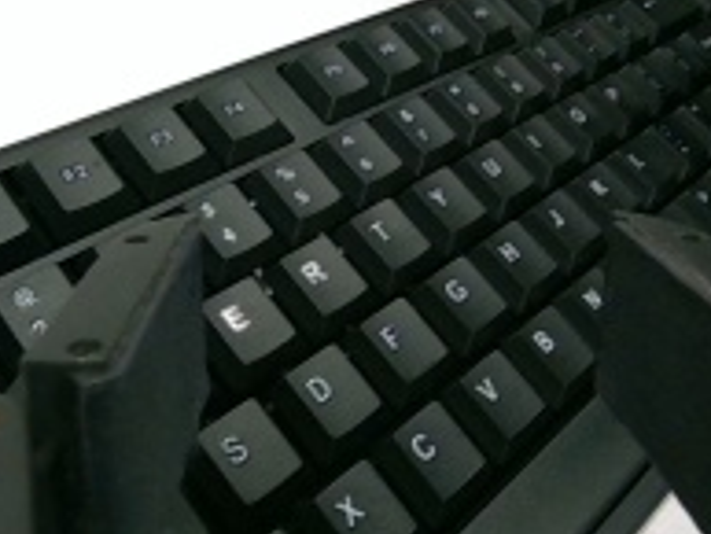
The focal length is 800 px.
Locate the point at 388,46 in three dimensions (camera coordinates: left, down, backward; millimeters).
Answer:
(-8, -55, -195)

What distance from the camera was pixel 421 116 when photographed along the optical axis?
0.611 ft

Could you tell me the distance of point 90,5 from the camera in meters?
0.202

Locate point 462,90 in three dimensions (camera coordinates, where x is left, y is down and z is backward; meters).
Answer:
(-0.026, -0.044, -0.196)

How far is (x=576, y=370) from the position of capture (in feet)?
0.535

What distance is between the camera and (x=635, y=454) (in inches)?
6.31

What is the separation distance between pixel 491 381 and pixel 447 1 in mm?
117

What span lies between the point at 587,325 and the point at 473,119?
2.21 inches

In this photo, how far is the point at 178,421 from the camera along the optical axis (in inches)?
3.58

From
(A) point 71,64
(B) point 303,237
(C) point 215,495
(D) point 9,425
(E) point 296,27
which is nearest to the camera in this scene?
(D) point 9,425

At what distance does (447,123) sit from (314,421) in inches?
3.46

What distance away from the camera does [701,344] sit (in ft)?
0.273

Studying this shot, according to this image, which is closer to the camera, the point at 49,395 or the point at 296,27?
the point at 49,395

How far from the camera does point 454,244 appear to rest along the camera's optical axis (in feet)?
0.564

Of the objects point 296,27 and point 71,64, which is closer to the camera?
point 71,64

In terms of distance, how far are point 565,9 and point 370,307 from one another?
13.1 cm

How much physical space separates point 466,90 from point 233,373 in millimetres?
98

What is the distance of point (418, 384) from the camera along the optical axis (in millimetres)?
149

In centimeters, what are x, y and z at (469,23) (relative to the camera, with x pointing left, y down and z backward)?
(-3.1, -6.6, -21.3)

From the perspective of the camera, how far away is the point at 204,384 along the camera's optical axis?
11.7 centimetres

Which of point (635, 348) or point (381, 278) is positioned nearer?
point (635, 348)

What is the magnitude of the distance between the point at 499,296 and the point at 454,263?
1.1cm

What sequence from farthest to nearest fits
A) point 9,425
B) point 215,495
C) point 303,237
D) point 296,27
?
point 296,27, point 303,237, point 215,495, point 9,425
